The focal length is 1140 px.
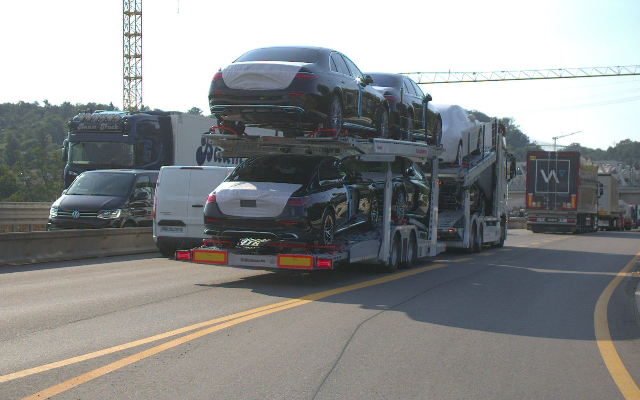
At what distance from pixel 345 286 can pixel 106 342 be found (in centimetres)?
698

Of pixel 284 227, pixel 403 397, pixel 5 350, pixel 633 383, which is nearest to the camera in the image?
pixel 403 397

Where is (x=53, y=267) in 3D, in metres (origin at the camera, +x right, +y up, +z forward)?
(-4.74, -1.28, 20.48)

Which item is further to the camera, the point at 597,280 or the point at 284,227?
the point at 597,280

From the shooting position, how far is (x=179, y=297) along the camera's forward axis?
15.2 meters

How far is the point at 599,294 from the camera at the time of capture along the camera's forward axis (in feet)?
56.9

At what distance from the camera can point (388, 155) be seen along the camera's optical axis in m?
19.4

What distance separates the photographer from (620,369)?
9.80 m

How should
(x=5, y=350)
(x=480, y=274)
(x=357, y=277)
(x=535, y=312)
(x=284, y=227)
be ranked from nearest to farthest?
(x=5, y=350) → (x=535, y=312) → (x=284, y=227) → (x=357, y=277) → (x=480, y=274)

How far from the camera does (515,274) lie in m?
21.5

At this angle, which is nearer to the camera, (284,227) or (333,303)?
(333,303)

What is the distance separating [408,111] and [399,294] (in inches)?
218

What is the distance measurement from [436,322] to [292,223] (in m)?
4.35

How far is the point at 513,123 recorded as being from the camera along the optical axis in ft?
112

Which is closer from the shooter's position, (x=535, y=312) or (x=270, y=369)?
(x=270, y=369)

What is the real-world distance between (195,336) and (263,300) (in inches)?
154

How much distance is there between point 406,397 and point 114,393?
211cm

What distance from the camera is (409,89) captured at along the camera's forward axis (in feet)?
68.9

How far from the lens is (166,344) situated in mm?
10751

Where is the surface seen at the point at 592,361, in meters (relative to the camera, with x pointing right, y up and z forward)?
(2.46, -1.47, 10.25)

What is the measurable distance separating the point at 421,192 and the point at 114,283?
8951mm

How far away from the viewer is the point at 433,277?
66.5 ft

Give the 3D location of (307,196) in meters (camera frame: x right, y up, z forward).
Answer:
(-0.16, -0.01, 17.08)
